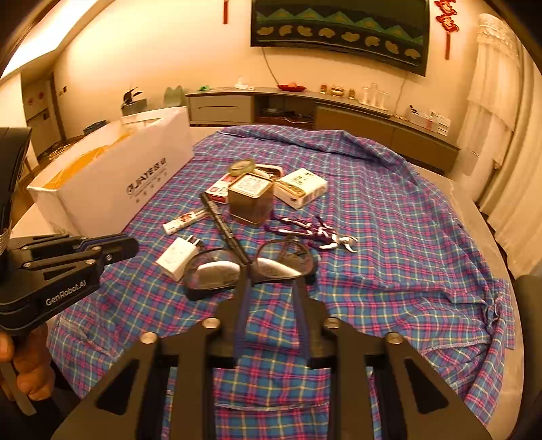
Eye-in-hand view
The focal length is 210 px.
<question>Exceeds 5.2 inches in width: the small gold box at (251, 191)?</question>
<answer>no</answer>
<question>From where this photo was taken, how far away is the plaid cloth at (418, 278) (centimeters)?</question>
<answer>approx. 22.0 centimeters</answer>
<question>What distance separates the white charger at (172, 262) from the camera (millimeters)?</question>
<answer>approx. 210 millimeters</answer>
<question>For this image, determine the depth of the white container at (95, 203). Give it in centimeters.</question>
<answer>approx. 20.3 centimeters</answer>
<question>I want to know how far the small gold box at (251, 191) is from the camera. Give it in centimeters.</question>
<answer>approx. 25.4 centimeters</answer>
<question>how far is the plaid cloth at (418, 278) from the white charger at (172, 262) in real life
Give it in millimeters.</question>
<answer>approx. 305 millimeters</answer>
